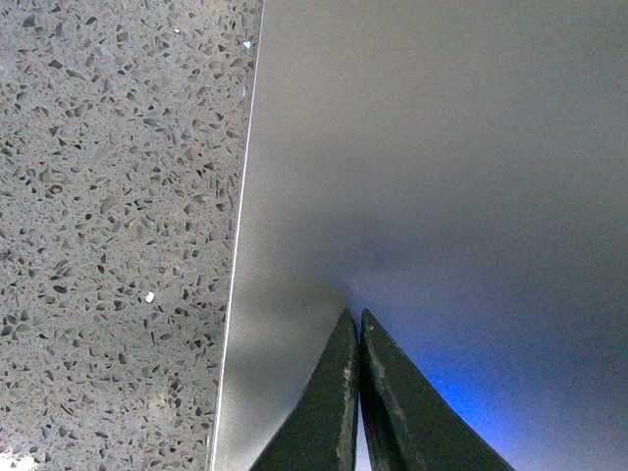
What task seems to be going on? Unclear; the gripper is over a flat grey surface.
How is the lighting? The lighting is uneven, with a bright blue glow at the lower right and darker shading across the smooth surface.
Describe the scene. A smooth, flat grey surface with a straight, pale edge fills most of the right side, next to a speckled grey surface on the left. Dark, pointed gripper fingers reach in from the bottom, and a blue glow shows on the smooth surface beside them.
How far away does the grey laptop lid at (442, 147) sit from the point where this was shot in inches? 4.5 in.
